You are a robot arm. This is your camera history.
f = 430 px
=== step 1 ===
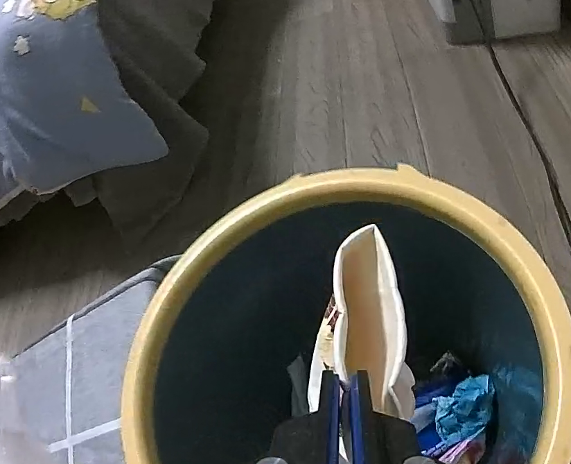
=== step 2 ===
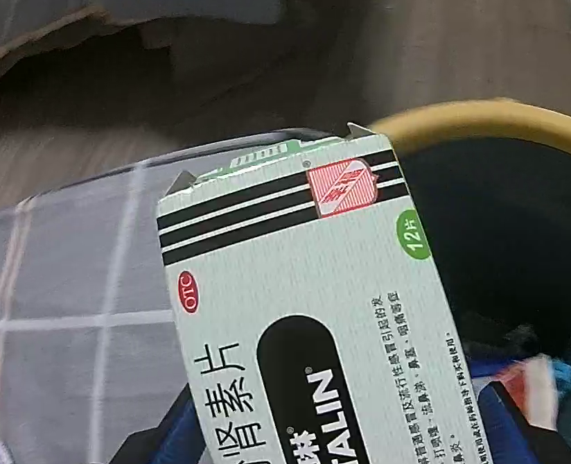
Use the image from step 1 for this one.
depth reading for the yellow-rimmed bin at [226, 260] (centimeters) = 28.9
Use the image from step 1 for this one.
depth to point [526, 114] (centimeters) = 56.3
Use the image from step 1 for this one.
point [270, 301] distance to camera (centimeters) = 32.6
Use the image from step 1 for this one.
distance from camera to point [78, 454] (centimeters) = 28.4
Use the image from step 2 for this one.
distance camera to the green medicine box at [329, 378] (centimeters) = 9.8
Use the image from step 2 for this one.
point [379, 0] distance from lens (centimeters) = 71.6
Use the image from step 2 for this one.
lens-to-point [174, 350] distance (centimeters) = 22.8
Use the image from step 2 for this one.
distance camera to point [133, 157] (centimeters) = 65.8
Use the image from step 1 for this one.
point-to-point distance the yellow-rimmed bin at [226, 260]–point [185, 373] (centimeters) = 8.3
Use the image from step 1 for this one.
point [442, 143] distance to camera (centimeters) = 59.5
